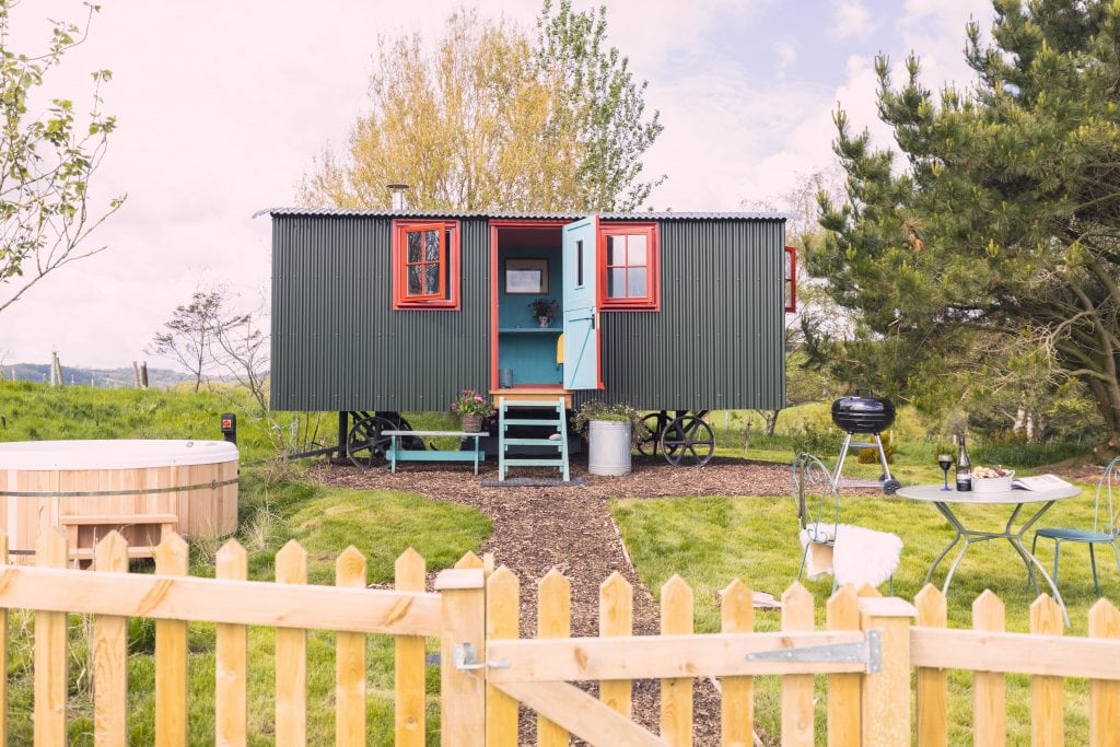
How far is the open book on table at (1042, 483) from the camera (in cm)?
528.5
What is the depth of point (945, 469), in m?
5.281
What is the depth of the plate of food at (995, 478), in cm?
516.8
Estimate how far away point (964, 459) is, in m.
5.271
